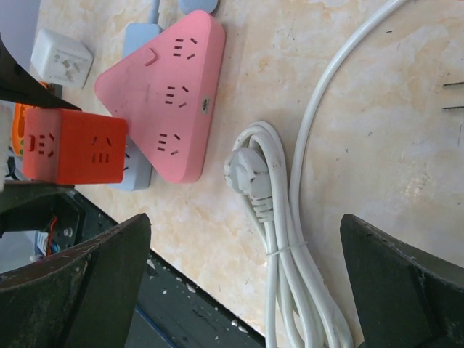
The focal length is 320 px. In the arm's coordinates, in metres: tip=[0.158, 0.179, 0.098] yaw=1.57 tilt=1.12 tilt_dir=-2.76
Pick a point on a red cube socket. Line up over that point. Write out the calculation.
Red cube socket: at (73, 139)
Where the gripper would land: (326, 217)
Error right in the picture ≈ -0.164 m
Error up in the picture ≈ 0.061 m
Picture right, in the arm's axes = (cos(yaw), sin(yaw)) = (cos(1.57), sin(1.57)) = (0.001, 1.000)
Picture up, in the arm's axes = (-sin(yaw), cos(yaw)) = (-1.000, 0.001)
Move = error right × picture right + error up × picture up = -0.164 × (0.001, 1.000) + 0.061 × (-1.000, 0.001) = (-0.061, -0.164) m
New position = tip + move = (0.158, 0.179) + (-0.061, -0.164) = (0.097, 0.015) m
Distance to move = √((-0.061)² + (-0.164)²) = 0.175 m
Lined up already (within 0.02 m)? 0.175 ≥ 0.02, so no
